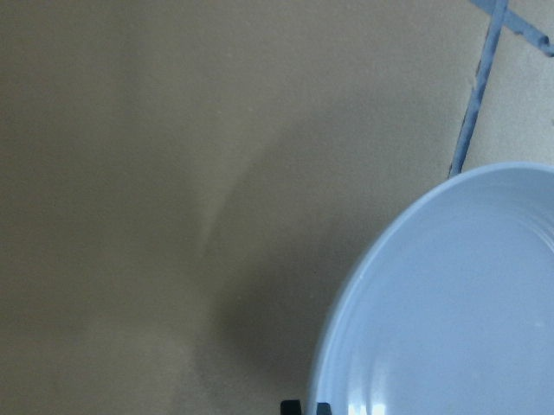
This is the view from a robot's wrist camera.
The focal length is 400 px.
> Give me the range from the camera to the surface at (x=457, y=264).
Measured from the camera, the surface at (x=457, y=264) is 19.7 cm away.
> what is distance of the surface at (x=544, y=333) to the camera
The estimated depth of the surface at (x=544, y=333) from the camera is 21.8 cm.
> Which object has the greater depth, the surface at (x=13, y=184) or the surface at (x=220, y=127)?
Ranking the surface at (x=13, y=184) and the surface at (x=220, y=127) by depth, the farther comes out as the surface at (x=220, y=127).
> If I'm looking through this camera, how far away is the surface at (x=262, y=240)?
The surface at (x=262, y=240) sits 18.3 cm from the camera.
> Looking at this photo, what's the depth of the surface at (x=482, y=352)?
The surface at (x=482, y=352) sits 20.9 cm from the camera.
> At what distance from the camera does the surface at (x=380, y=76) appear?
In this image, the depth of the surface at (x=380, y=76) is roughly 19.7 cm.
